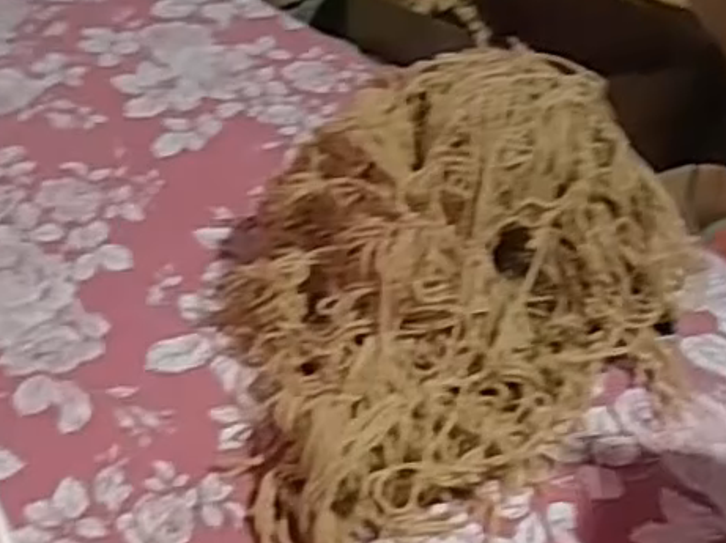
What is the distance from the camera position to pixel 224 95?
720mm

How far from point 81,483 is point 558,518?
21.8cm

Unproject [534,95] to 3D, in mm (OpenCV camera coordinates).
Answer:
(84, -86, 485)

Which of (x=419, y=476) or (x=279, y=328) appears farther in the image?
(x=279, y=328)

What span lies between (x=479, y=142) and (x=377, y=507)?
0.174 metres

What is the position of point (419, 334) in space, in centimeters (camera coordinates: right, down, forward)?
(2.7, 2.9, 46.9)

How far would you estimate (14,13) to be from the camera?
806 mm

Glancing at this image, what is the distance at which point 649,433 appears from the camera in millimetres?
496

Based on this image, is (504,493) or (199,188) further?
(199,188)

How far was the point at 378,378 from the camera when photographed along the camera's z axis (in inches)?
18.01

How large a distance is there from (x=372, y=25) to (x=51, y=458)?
42.01 inches

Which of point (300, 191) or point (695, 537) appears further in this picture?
point (300, 191)

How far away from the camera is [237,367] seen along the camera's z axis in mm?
515

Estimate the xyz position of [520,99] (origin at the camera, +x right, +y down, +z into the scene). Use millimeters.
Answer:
(76, -83, 481)

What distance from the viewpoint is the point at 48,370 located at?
50.9 cm

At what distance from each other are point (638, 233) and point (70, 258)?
12.59 inches

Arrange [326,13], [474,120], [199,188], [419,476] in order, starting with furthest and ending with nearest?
[326,13], [199,188], [474,120], [419,476]

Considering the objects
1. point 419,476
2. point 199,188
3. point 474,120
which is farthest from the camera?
point 199,188

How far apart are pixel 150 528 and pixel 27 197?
0.265m

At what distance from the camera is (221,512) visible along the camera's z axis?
1.470ft

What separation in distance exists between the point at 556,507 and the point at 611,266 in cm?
12.8

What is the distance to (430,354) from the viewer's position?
0.469 m

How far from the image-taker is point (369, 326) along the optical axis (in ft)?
1.542
